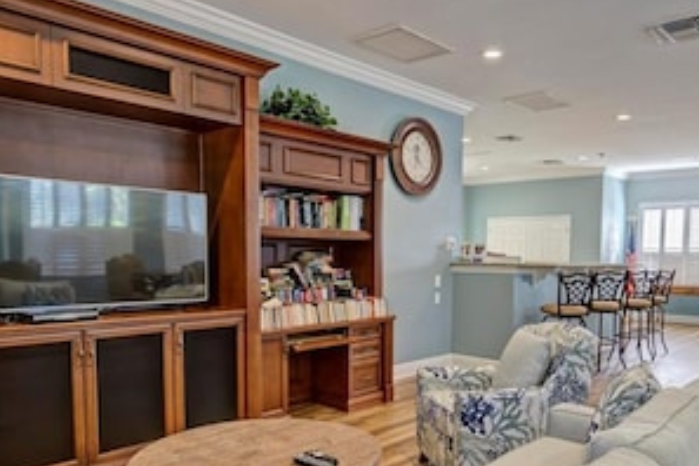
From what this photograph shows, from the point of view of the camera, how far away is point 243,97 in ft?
12.8

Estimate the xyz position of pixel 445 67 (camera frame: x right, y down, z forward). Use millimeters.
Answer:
(830, -1338, 5096)

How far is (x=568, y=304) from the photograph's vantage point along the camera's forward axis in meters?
6.11

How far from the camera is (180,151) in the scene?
4158mm

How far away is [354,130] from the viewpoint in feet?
17.4

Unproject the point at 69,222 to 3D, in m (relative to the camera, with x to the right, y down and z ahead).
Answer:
(-1.47, -0.03, 3.45)

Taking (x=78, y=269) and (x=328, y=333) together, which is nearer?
(x=78, y=269)

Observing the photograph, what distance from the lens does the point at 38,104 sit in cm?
361

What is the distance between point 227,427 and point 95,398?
104 cm

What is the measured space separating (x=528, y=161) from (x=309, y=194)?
606cm

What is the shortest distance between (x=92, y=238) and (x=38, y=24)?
1076mm

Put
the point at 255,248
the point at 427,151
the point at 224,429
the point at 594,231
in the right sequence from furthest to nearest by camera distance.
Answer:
the point at 594,231, the point at 427,151, the point at 255,248, the point at 224,429

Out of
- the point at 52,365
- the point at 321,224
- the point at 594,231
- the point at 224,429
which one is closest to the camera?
the point at 224,429

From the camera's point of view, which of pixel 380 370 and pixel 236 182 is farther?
pixel 380 370

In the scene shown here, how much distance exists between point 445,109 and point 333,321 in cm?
268

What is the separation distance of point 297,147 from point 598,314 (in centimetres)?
422

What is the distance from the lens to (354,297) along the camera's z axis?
484cm

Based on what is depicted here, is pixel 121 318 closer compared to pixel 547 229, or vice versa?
pixel 121 318

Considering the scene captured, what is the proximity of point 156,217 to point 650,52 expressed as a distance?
12.2 ft

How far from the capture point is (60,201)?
342 cm

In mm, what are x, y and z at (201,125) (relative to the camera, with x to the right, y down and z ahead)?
(-904, -651, 4052)

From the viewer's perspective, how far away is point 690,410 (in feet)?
5.27

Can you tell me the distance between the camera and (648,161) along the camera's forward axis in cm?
957
